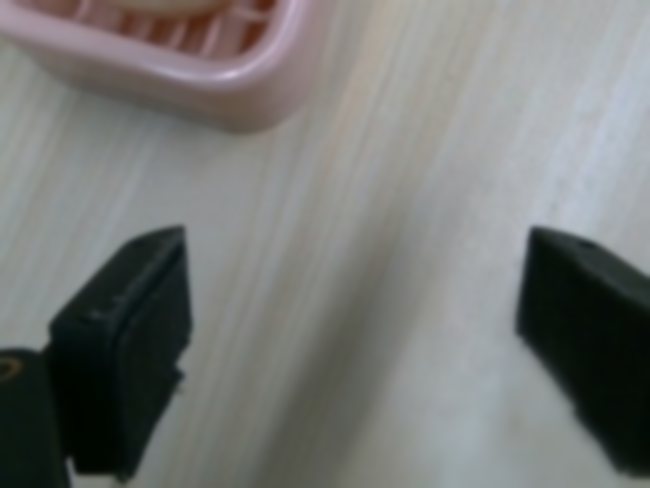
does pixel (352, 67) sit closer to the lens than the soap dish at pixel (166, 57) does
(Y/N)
N.
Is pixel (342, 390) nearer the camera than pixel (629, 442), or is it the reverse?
It's pixel (629, 442).
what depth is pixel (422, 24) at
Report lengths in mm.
Somewhere near 146 millimeters.
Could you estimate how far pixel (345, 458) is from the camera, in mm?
It's roughly 145 millimeters from the lens.
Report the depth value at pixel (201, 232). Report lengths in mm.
Approximately 146 millimeters.
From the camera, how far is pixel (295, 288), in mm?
Roughly 146 millimeters from the viewpoint.
